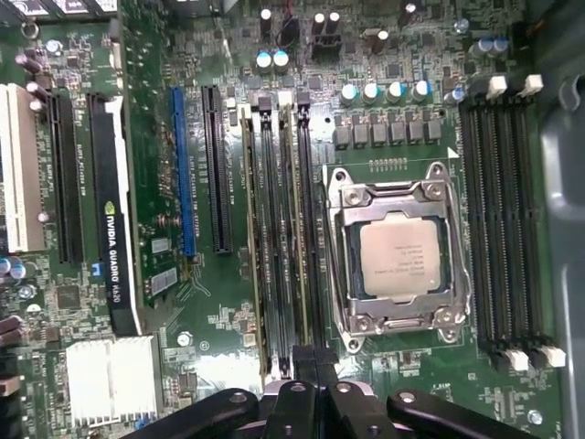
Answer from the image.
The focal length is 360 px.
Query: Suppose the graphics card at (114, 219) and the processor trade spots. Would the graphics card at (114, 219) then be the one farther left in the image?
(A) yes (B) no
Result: (B) no
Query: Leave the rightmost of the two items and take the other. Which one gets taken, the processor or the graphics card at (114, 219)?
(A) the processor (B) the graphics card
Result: (B) the graphics card
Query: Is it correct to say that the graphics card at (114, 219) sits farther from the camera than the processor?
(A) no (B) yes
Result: (A) no
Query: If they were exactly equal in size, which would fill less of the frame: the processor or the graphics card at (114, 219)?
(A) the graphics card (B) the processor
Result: (B) the processor
